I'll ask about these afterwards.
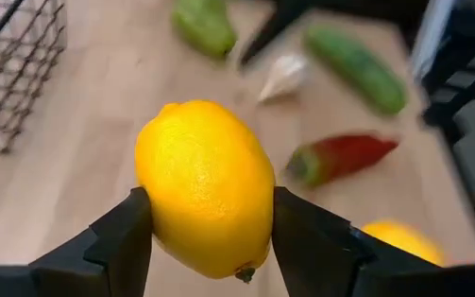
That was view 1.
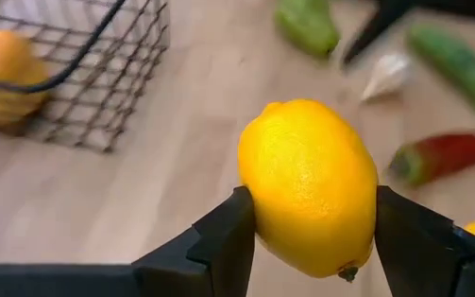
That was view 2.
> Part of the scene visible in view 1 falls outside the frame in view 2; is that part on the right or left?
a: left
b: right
b
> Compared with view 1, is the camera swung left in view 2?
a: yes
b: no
a
